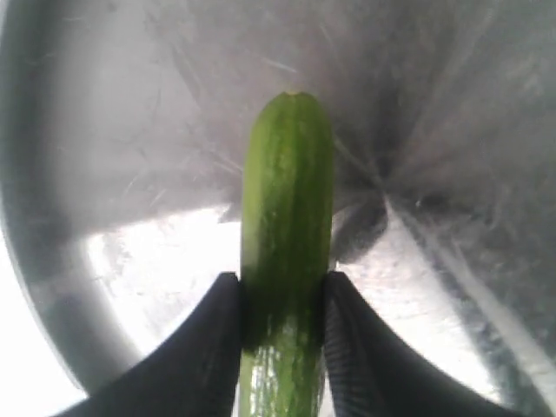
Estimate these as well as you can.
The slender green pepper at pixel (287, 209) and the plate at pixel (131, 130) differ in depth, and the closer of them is the slender green pepper.
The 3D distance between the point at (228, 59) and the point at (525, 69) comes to 9 cm.
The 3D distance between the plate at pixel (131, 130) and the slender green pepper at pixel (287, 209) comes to 7 cm.
